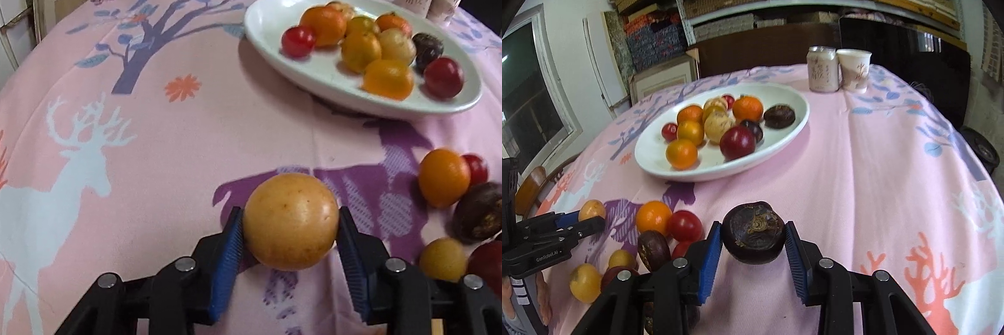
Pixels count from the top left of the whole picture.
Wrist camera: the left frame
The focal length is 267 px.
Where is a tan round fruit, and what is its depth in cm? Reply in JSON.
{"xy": [291, 221], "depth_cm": 10.2}
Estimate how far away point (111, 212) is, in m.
0.133
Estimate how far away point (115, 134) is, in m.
0.171
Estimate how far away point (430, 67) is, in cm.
21.2
